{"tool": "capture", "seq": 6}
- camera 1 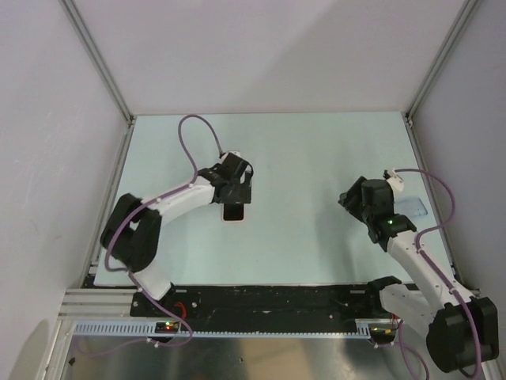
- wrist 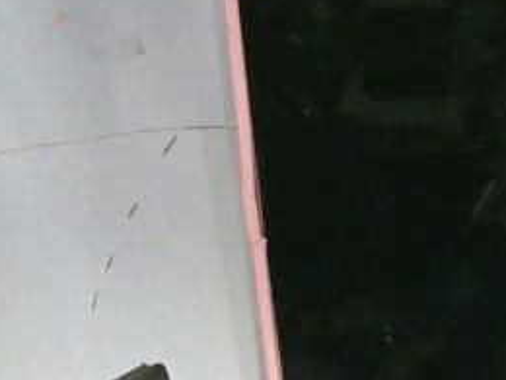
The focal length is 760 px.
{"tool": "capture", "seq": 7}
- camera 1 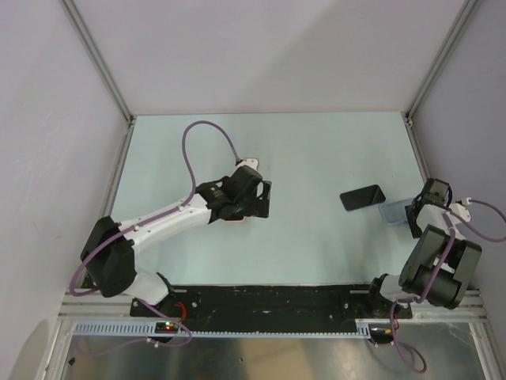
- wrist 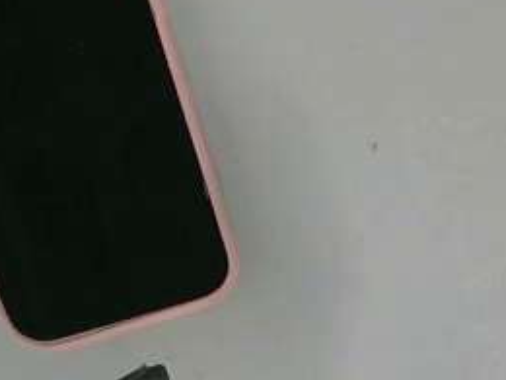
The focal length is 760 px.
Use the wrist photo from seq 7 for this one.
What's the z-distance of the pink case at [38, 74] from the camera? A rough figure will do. 240 mm
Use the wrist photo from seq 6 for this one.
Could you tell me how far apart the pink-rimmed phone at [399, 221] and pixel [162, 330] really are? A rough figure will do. 71 mm
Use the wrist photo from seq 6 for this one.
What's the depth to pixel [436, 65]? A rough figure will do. 168 mm
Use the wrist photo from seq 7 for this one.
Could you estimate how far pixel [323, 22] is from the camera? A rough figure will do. 246 mm
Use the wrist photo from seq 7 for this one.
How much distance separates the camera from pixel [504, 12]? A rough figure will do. 243 mm
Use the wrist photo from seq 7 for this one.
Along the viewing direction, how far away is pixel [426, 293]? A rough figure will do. 251 mm
